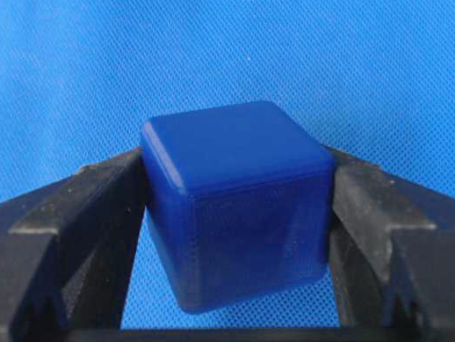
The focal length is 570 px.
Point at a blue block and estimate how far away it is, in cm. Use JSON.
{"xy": [239, 209], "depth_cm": 12.6}
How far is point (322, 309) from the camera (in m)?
0.183
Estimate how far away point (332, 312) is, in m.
0.182
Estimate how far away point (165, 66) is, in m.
0.207
